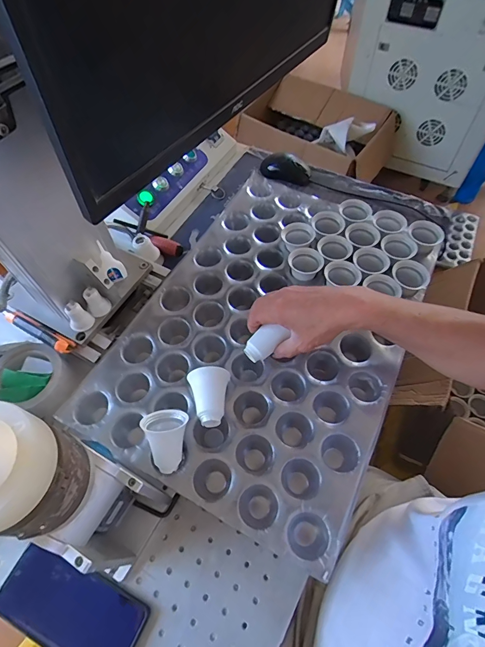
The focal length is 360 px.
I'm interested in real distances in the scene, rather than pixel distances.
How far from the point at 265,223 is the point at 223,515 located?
18.09 inches

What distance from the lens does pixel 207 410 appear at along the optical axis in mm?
435

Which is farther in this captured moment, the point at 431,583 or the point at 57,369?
the point at 57,369

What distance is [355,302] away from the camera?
40.8cm

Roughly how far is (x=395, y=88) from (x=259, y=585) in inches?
79.19

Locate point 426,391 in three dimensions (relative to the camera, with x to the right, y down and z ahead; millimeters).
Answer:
(336, 124, 665)

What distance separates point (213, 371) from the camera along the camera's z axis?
45.2cm

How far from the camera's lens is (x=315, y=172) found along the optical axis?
30.75 inches

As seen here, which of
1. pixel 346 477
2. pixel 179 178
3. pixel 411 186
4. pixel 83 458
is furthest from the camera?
pixel 411 186

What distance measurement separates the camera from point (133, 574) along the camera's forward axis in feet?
1.373

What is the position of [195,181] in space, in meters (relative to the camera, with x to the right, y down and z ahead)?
(-0.098, -0.295, 0.756)

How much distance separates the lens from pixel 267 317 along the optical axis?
0.445 meters

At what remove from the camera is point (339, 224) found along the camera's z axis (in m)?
0.630

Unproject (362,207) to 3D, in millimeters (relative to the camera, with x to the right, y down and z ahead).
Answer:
(212, -206, 643)

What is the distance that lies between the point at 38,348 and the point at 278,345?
334 mm

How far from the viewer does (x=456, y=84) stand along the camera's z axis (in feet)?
5.372

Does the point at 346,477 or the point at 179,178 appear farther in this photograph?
the point at 179,178

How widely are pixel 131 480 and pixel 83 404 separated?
6.91 inches

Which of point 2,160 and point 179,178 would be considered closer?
point 2,160

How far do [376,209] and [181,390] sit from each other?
53.5 cm

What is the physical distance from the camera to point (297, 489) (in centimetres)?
44.4

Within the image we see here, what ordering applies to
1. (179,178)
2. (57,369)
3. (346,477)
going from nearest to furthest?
(346,477)
(57,369)
(179,178)

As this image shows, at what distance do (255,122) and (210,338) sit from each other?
143.0 centimetres
